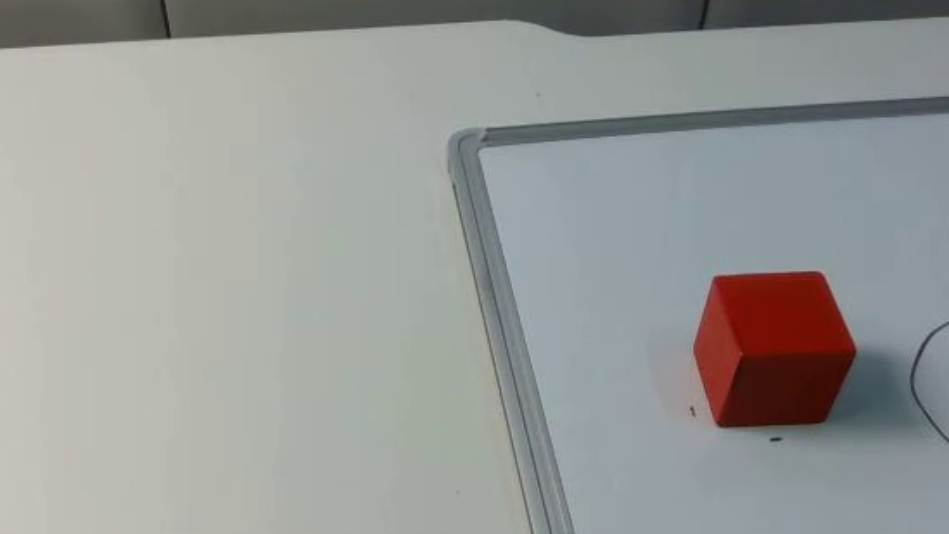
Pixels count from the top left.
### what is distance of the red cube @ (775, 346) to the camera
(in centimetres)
44.5 cm

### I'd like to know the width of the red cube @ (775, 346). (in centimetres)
7.4 cm

